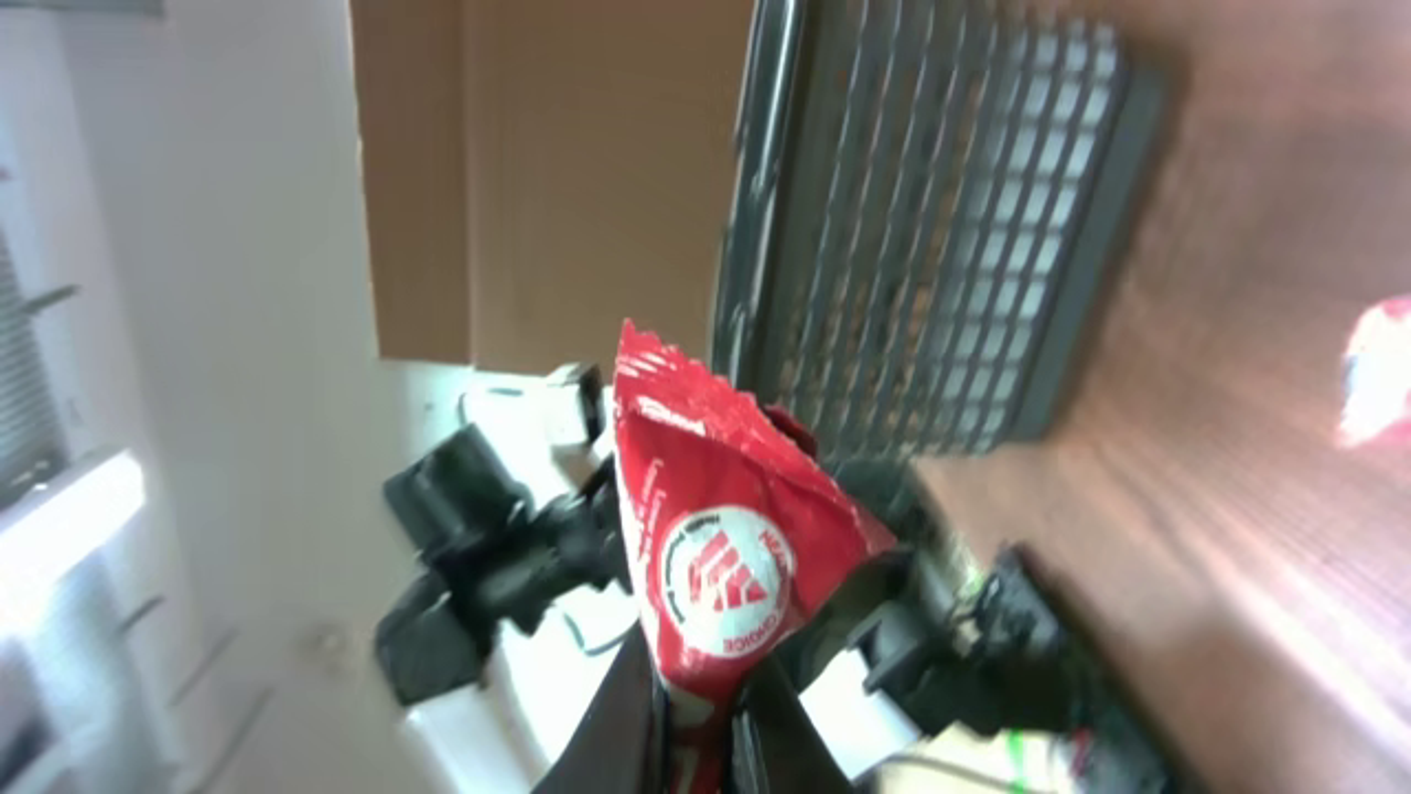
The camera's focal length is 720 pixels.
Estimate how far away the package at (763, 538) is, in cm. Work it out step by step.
Actual span ≈ 2.8 cm
Edges: (628, 564), (871, 518)
Span in pixels = sqrt((871 - 628)^2 + (564 - 518)^2) = 247 px
Depth = focal length * actual span / span in pixels = 720 * 2.8 / 247 = 8.2 cm
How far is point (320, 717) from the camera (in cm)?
359.0
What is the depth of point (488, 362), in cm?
107.0
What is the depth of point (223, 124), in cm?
268.6
